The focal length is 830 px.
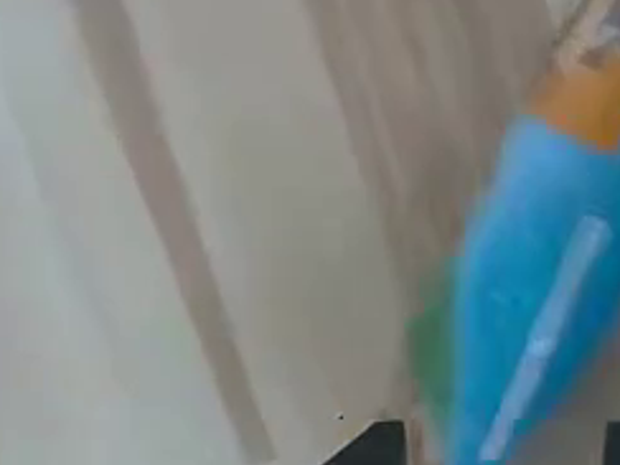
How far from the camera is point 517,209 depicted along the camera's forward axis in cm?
12.5

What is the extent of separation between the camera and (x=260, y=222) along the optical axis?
0.613 feet

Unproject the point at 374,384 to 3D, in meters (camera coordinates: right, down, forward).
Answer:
(0.014, 0.032, 0.173)

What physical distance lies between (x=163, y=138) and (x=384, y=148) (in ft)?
0.189

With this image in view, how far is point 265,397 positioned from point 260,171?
5.1cm

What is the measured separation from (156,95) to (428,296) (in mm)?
81

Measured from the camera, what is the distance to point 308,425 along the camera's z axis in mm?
183

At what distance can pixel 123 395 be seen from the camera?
21.2 cm

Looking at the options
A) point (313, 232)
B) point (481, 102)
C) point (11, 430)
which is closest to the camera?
point (481, 102)

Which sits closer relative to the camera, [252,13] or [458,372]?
[458,372]

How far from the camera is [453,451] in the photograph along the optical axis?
134 mm

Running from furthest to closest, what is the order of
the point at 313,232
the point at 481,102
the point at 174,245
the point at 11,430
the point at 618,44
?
the point at 11,430
the point at 174,245
the point at 313,232
the point at 481,102
the point at 618,44

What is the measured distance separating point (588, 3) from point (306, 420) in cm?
10.6

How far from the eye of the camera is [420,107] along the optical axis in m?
0.165

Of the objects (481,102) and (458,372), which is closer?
(458,372)

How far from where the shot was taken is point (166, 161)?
20.0 cm

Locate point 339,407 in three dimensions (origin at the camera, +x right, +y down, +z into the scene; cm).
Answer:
(0.7, 3.8, 17.8)

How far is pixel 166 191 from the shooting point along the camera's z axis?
201 millimetres

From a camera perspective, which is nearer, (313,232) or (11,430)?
(313,232)

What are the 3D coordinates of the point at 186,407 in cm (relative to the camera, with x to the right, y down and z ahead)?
(-2.9, 4.2, 20.2)

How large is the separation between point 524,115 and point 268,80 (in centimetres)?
7.2

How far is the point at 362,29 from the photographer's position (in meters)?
0.171

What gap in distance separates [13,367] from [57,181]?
54 mm
